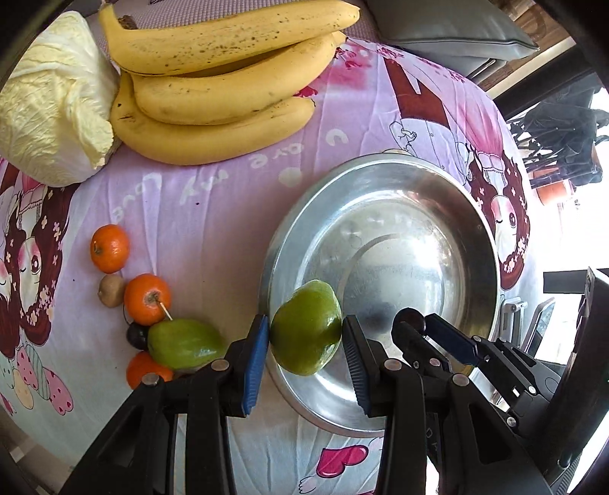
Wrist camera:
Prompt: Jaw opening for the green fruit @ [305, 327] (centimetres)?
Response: Around 4.8 centimetres across.

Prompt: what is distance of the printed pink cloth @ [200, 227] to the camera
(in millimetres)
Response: 164 millimetres.

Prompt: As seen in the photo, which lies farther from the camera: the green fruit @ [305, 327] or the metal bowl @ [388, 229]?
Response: It's the metal bowl.

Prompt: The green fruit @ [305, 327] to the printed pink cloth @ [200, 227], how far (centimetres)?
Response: That's roughly 11.1 centimetres.

